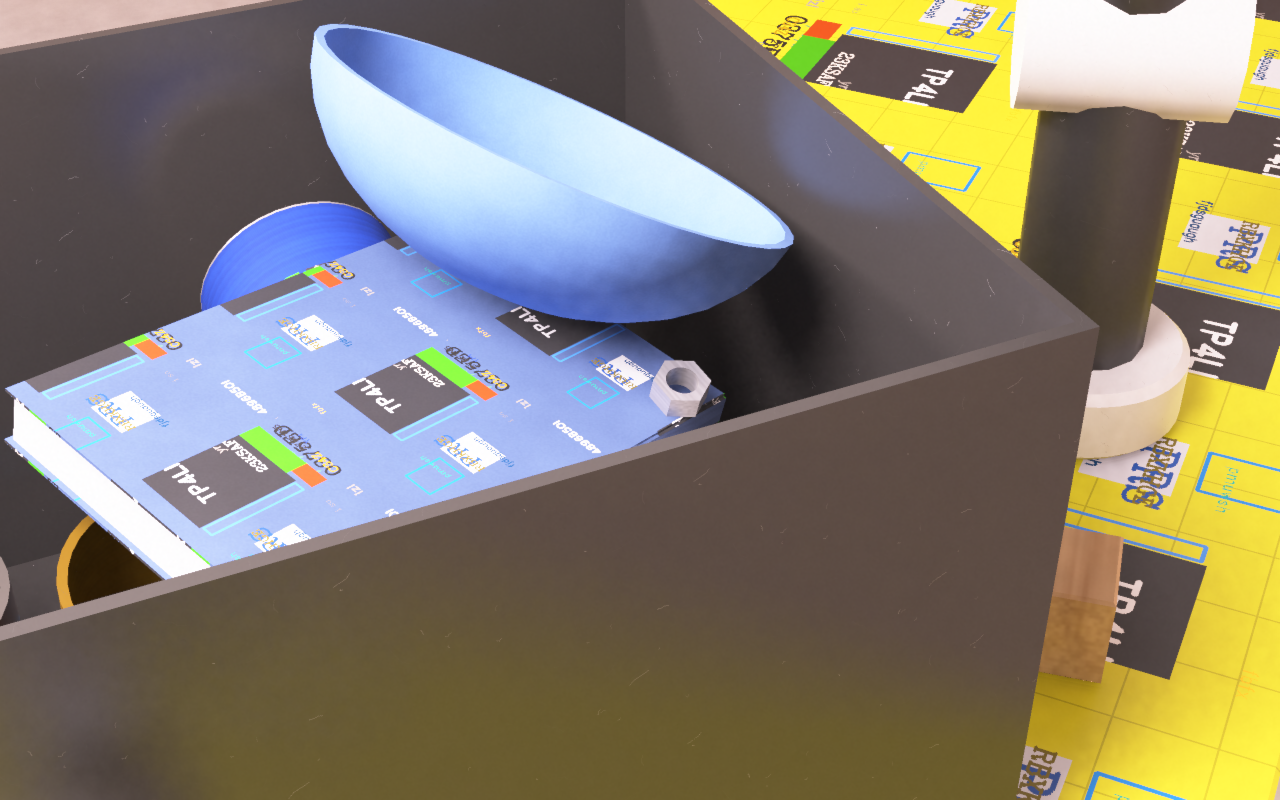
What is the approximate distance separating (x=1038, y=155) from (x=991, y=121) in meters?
0.305

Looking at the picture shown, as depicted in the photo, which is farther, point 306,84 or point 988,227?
point 988,227

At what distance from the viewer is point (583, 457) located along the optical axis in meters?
0.554

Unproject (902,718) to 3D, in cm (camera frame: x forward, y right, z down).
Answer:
(55.6, 7.9, 9.6)

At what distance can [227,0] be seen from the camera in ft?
10.232

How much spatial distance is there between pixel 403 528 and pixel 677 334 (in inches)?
13.61

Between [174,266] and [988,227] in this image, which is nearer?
[174,266]

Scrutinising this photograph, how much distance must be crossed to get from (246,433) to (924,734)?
0.223 meters

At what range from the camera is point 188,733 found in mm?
437

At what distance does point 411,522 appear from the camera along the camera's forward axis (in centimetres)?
43.1

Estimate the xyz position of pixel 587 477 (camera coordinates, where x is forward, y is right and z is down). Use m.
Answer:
(0.447, -0.013, 0.019)

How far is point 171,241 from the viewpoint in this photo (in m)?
0.699

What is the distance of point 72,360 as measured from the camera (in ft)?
2.323

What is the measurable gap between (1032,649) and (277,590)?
0.249m

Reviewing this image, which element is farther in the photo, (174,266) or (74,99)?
(174,266)

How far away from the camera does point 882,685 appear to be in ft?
1.782

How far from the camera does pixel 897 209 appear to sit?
1.879 ft

